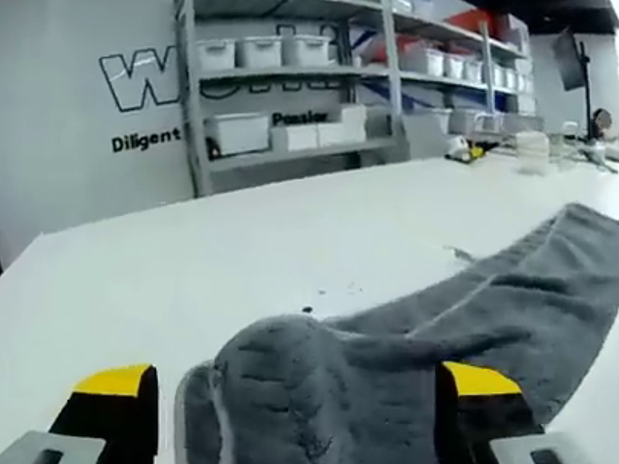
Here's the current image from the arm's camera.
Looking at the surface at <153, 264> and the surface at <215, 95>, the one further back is the surface at <215, 95>.
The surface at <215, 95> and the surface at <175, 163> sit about 0.61 metres from each other.
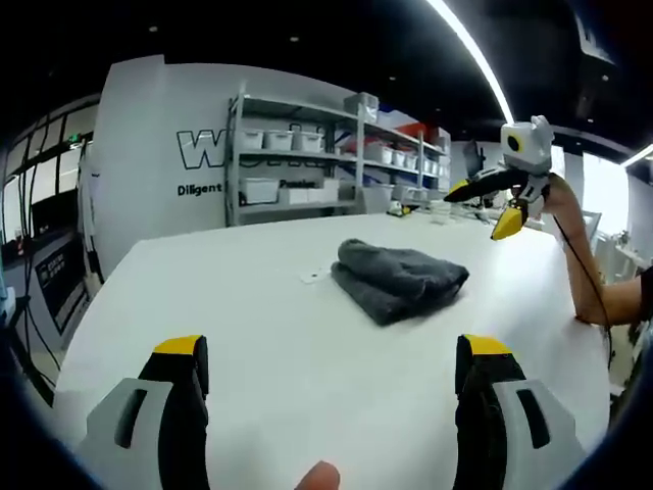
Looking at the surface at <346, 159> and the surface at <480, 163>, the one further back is the surface at <346, 159>.
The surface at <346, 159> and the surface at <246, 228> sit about 1.96 metres from each other.
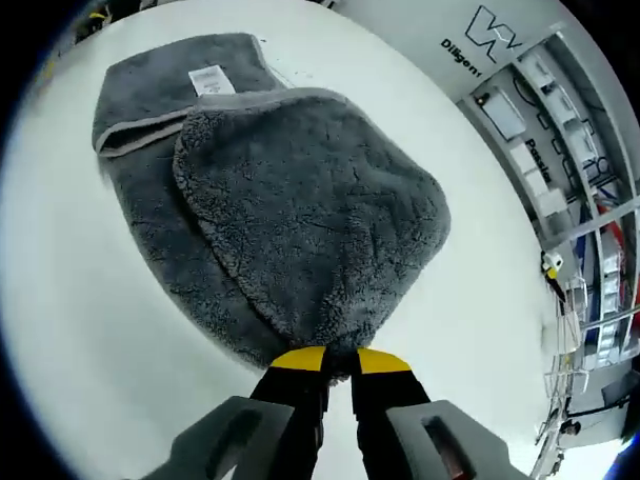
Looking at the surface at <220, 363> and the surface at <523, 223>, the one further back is the surface at <523, 223>.
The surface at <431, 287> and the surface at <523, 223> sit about 0.60 metres from each other.
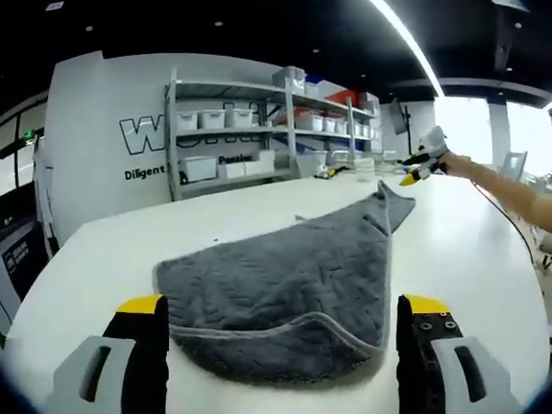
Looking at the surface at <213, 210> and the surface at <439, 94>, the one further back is the surface at <439, 94>.
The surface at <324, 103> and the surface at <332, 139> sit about 1.11 metres from each other.
